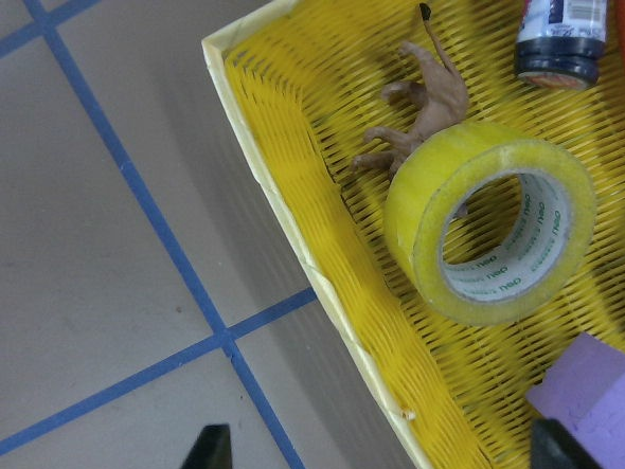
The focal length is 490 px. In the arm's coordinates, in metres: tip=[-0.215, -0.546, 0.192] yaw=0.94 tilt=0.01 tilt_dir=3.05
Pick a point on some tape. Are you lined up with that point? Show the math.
Tape: at (495, 288)
Spot straight below the gripper: (363, 330)
Error right in the picture ≈ 0.081 m
Error up in the picture ≈ 0.021 m
Picture right, in the arm's axes = (cos(yaw), sin(yaw)) = (cos(0.94), sin(0.94)) = (0.590, 0.808)
Picture up, in the arm's axes = (-sin(yaw), cos(yaw)) = (-0.808, 0.590)
Move = error right * picture right + error up * picture up = 0.081 * (0.590, 0.808) + 0.021 * (-0.808, 0.590) = (0.031, 0.078) m
New position = tip + move = (-0.215, -0.546) + (0.031, 0.078) = (-0.184, -0.468) m
Distance to move = sqrt(0.031^2 + 0.078^2) = 0.084 m
Lined up (within 0.02 m)? 0.084 >= 0.02, so no
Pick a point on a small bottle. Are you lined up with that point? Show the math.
Small bottle: at (561, 36)
Spot straight below the gripper: (363, 330)
Error right in the picture ≈ 0.113 m
Error up in the picture ≈ 0.163 m
Picture right, in the arm's axes = (cos(yaw), sin(yaw)) = (cos(0.94), sin(0.94)) = (0.590, 0.808)
Picture up, in the arm's axes = (-sin(yaw), cos(yaw)) = (-0.808, 0.590)
Move = error right * picture right + error up * picture up = 0.113 * (0.590, 0.808) + 0.163 * (-0.808, 0.590) = (-0.065, 0.187) m
New position = tip + move = (-0.215, -0.546) + (-0.065, 0.187) = (-0.280, -0.359) m
Distance to move = sqrt((-0.065)^2 + 0.187^2) = 0.198 m
Lined up (within 0.02 m)? 0.198 >= 0.02, so no
